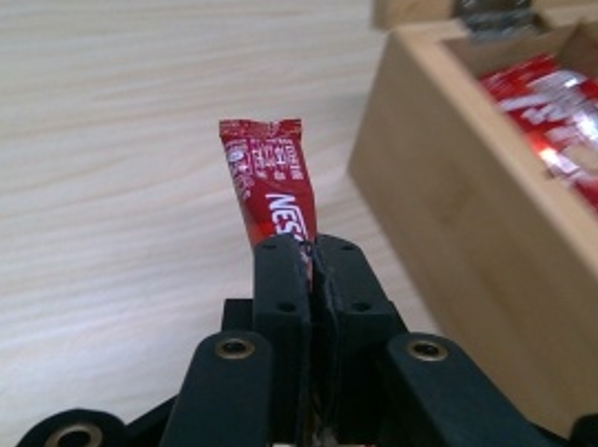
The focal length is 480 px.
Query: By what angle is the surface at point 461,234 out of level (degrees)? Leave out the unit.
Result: 89
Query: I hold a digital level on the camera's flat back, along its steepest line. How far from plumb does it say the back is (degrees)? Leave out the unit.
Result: 50
